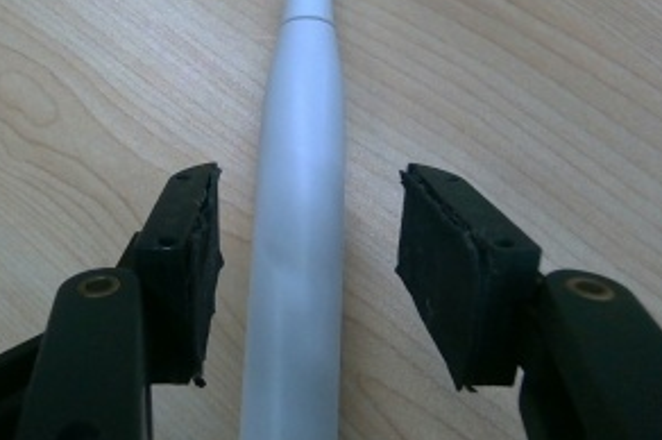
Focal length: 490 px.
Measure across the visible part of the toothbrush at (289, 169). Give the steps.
Real span ~ 2.3 cm
Opposite edges: (259, 168), (343, 173)
Span in the image = sqrt((343 - 259)**2 + (173 - 168)**2) = 84 px
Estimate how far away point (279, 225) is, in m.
0.130
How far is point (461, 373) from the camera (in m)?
0.075
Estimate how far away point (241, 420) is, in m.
0.137
